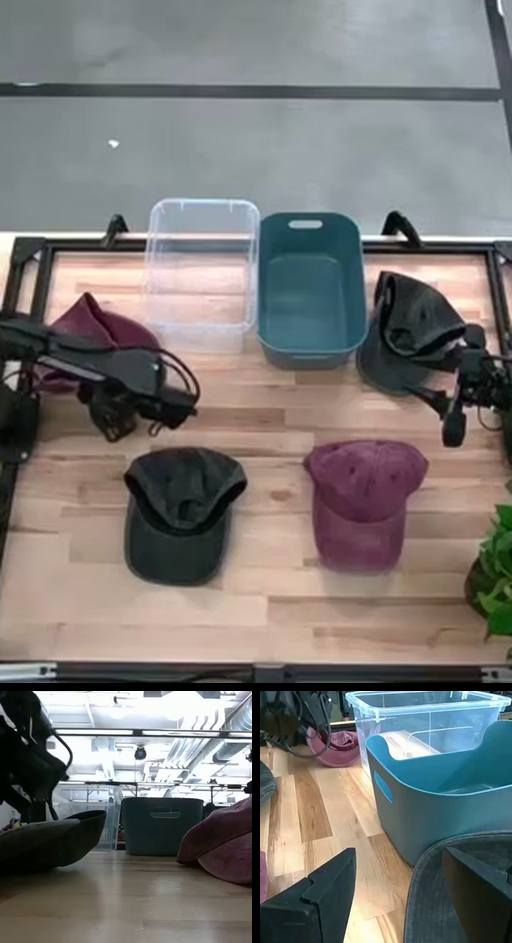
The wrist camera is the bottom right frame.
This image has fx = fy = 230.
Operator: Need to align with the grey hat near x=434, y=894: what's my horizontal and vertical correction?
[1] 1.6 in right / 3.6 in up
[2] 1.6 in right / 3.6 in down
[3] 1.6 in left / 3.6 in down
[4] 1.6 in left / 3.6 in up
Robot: 2
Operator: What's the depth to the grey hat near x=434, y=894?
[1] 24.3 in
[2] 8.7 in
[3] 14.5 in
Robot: 2
